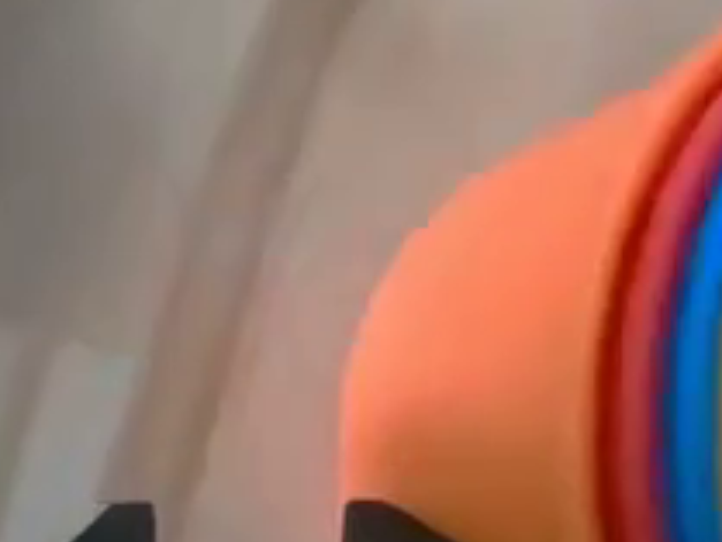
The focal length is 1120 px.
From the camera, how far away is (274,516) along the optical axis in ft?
0.427

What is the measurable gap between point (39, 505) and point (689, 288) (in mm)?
70

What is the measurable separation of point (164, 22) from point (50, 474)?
0.181 ft

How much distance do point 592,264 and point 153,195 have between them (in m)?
0.056

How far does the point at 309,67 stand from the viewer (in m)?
0.142

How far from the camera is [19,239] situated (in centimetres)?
12.1

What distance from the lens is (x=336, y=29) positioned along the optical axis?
0.474 feet

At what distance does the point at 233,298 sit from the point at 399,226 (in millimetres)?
24

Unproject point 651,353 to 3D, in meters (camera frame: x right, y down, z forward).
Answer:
(0.021, 0.006, 0.087)

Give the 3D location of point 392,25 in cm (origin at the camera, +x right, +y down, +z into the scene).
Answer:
(0.3, -3.1, 14.8)

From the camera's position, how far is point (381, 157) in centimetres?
14.5

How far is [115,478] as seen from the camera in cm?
12.2

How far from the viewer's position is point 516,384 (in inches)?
3.93

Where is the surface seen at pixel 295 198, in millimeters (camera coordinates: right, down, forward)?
(-9, -9, 138)

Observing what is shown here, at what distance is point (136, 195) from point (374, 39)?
1.51 inches

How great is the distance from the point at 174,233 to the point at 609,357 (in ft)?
0.192

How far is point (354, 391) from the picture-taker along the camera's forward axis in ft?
0.439

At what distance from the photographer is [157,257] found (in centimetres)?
12.9
